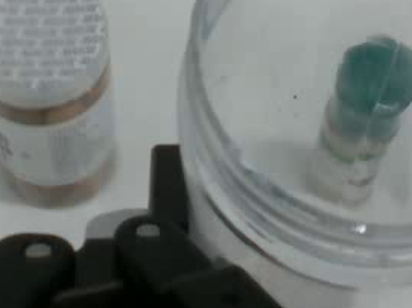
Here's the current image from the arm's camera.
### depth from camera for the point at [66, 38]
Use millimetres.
Around 396 mm

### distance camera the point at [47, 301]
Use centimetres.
Around 13.5 cm

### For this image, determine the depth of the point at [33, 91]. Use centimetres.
Around 38.4 cm

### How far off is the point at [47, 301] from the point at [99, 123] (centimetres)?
Around 30.0 cm

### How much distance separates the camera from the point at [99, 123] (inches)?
Around 17.0 in

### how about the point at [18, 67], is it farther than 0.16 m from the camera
Yes

